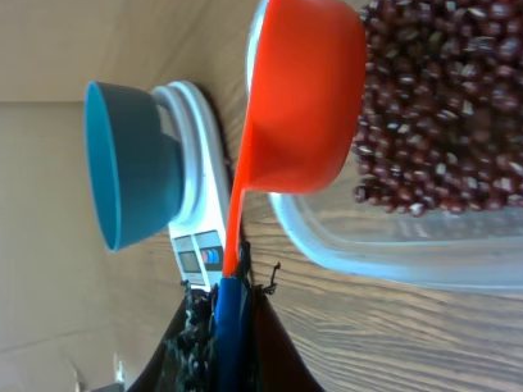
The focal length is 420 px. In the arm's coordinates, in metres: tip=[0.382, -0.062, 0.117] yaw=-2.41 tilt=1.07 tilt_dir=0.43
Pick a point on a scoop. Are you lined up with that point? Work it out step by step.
Scoop: at (309, 65)
Going straight down, the gripper lands at: (425, 257)
Gap right in the picture ~ -0.011 m
Gap up in the picture ~ 0.057 m
Picture right, in the arm's axes = (cos(yaw), sin(yaw)) = (cos(-2.41), sin(-2.41)) = (-0.744, -0.668)
Picture up, in the arm's axes = (-sin(yaw), cos(yaw)) = (0.668, -0.744)
Move = gap right * picture right + gap up * picture up = -0.011 * (-0.744, -0.668) + 0.057 * (0.668, -0.744) = (0.046, -0.035) m
New position = tip + move = (0.382, -0.062) + (0.046, -0.035) = (0.428, -0.097) m
Distance to move = sqrt(0.046**2 + (-0.035)**2) = 0.058 m
Lined up (within 0.02 m)? 0.058 >= 0.02, so no
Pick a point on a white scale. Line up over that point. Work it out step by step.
White scale: at (198, 223)
Going straight down, the gripper lands at: (425, 257)
Gap right in the picture ~ -0.287 m
Gap up in the picture ~ -0.079 m (measured in the arm's xy plane; from this camera angle, the point appears above the landing spot)
Picture right, in the arm's axes = (cos(yaw), sin(yaw)) = (cos(-2.41), sin(-2.41)) = (-0.744, -0.668)
Picture up, in the arm's axes = (-sin(yaw), cos(yaw)) = (0.668, -0.744)
Move = gap right * picture right + gap up * picture up = -0.287 * (-0.744, -0.668) + (-0.079) * (0.668, -0.744) = (0.161, 0.250) m
New position = tip + move = (0.382, -0.062) + (0.161, 0.250) = (0.543, 0.188) m
Distance to move = sqrt(0.161**2 + 0.250**2) = 0.297 m
Lined up already (within 0.02 m)? 0.297 >= 0.02, so no
